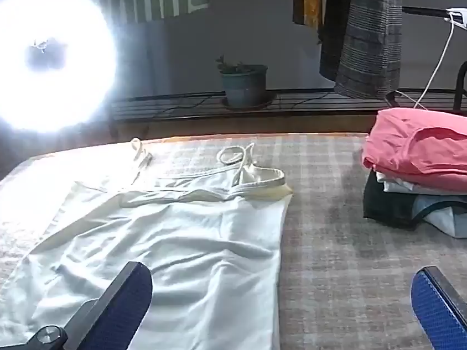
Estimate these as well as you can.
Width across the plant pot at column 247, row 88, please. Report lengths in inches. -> About 5.2 in across.
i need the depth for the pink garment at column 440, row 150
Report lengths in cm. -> The depth is 43.0 cm.
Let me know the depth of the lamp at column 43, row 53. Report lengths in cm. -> About 56.1 cm from the camera.
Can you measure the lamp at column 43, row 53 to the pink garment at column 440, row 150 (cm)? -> About 75.6 cm, straight-line.
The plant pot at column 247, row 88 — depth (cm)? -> About 104.9 cm.
